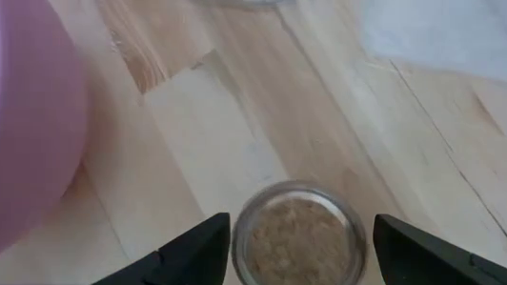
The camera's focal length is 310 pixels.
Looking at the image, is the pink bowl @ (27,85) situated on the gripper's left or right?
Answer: I'm going with left.
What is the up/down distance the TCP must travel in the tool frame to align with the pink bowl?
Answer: I'd say 48 millimetres up.
